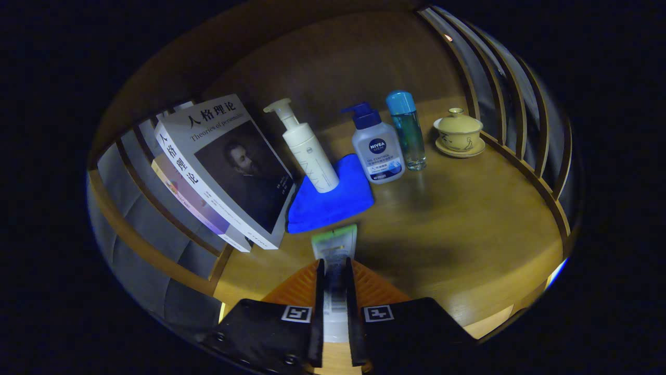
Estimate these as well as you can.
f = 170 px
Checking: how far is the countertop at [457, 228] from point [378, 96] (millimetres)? 265
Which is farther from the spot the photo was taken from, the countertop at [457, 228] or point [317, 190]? point [317, 190]
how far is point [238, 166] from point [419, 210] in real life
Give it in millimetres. 248
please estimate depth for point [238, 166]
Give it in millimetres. 207
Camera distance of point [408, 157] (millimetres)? 228
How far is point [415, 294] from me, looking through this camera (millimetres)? 117
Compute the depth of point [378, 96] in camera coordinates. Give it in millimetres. 246
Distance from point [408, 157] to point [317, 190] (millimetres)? 152
